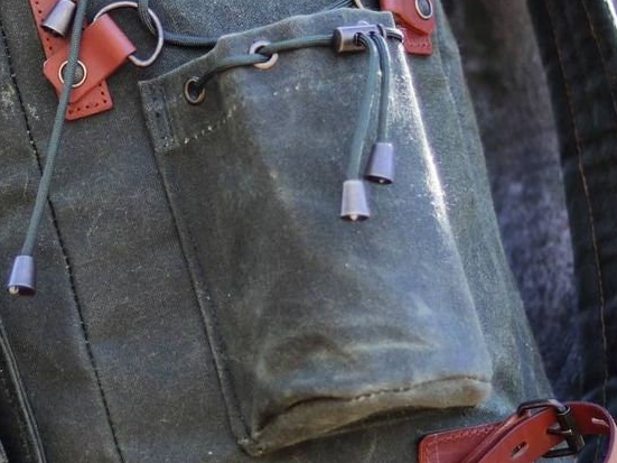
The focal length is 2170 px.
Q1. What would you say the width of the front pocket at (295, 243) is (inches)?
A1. 3.6

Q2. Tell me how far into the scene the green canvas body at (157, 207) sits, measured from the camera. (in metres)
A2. 0.803

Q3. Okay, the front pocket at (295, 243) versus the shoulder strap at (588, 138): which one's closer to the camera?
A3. front pocket

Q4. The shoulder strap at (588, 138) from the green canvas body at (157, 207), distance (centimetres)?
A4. 23.9

